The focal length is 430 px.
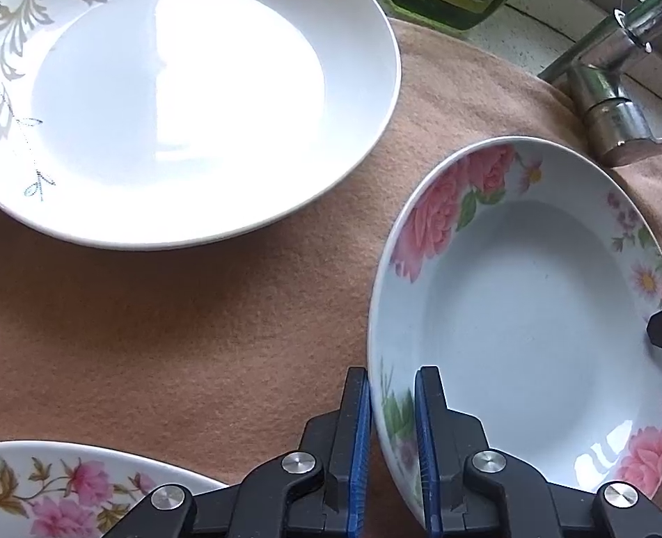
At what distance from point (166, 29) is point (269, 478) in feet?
0.590

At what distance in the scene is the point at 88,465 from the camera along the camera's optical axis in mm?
90

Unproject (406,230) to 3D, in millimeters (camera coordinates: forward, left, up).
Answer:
(129, -23, 12)

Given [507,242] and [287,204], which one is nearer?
[287,204]

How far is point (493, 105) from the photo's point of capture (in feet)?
0.689

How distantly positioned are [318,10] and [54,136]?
0.126 m

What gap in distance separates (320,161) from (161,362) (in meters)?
0.082

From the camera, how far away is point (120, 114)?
14.4 cm

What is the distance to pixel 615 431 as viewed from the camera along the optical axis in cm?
15.6

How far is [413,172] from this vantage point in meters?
0.178

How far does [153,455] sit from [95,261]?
64 mm

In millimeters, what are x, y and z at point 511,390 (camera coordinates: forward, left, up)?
(156, -71, -50)

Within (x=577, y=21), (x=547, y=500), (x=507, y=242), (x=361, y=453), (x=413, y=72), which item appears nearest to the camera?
(x=547, y=500)

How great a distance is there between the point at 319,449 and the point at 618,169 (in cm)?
26.4

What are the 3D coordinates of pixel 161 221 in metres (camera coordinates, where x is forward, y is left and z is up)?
(0.117, 0.049, 0.013)

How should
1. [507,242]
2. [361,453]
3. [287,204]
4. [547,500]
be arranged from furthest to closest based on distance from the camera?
[507,242]
[287,204]
[361,453]
[547,500]

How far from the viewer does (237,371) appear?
0.433 ft

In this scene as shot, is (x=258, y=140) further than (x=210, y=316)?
Yes

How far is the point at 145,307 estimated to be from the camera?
5.07 inches

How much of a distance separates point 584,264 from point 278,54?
0.173m

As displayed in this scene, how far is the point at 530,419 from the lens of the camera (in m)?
0.155

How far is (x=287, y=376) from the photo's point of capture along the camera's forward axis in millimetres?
137

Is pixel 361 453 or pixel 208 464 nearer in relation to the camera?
pixel 361 453
